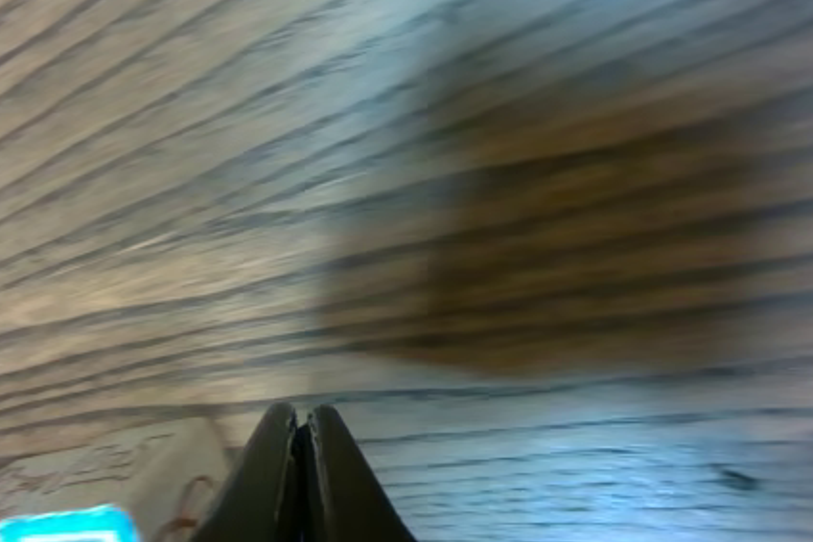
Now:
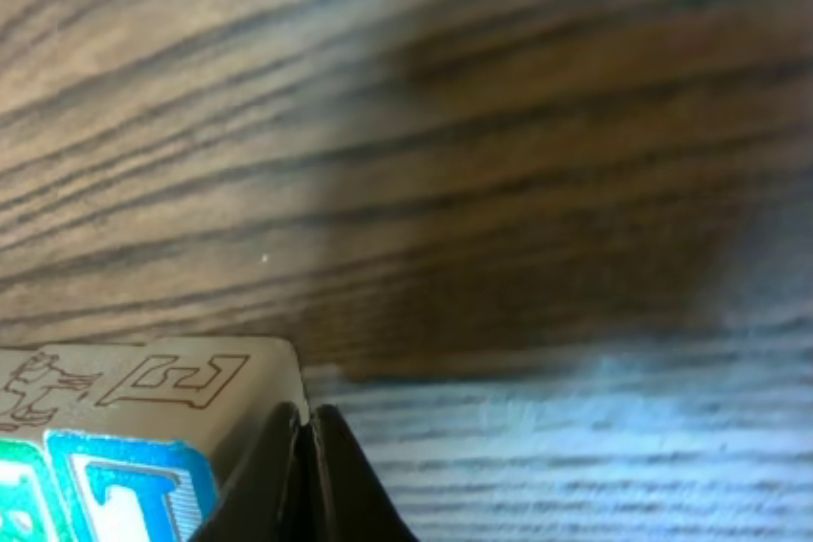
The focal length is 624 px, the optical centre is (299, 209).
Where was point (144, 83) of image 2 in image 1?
[63, 337]
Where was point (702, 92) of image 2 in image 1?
[435, 401]
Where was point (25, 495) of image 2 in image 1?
out of view
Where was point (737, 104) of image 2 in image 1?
[456, 411]
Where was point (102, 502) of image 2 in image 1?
out of view
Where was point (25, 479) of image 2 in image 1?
out of view
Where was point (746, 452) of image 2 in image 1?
out of view
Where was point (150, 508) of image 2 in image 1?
out of view
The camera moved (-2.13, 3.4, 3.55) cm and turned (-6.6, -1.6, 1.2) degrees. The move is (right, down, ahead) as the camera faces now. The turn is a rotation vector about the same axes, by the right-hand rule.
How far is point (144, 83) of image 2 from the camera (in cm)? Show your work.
In image 1: (63, 337)
Lens distortion: small
With the camera's turn undone = (63, 337) rotated by (6.6, 1.6, -1.2) degrees = (88, 267)
Parallax in y = 267 - 83 = 184 px
Pixels from centre = 267 - 209 = 58 px
Depth = (focal length * move down - pixels from centre * move ahead) / parallax = (624 * 3.4 - 58 * 3.55) / 184 = (2121.6 - 205.9) / 184 = 1915.7 / 184 = 10.4 cm
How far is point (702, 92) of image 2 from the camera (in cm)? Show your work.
In image 1: (435, 401)
Lens distortion: small
With the camera's turn undone = (435, 401) rotated by (6.6, 1.6, -1.2) degrees = (453, 323)
Parallax in x = 453 - 702 = -249 px
Pixels from centre = 453 - 299 = 154 px
Depth = (focal length * move right - pixels from centre * move ahead) / parallax = (624 * (-2.13) - 154 * 3.55) / (-249) = (-1329.12 - 546.7) / (-249) = -1875.82 / (-249) = 7.5 cm
